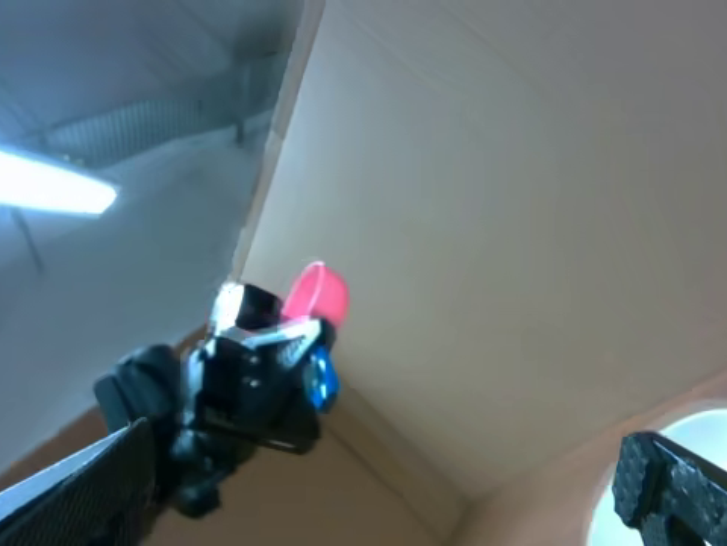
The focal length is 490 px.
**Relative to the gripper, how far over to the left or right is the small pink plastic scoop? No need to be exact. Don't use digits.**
six centimetres to the left

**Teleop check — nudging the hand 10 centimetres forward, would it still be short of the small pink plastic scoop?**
yes

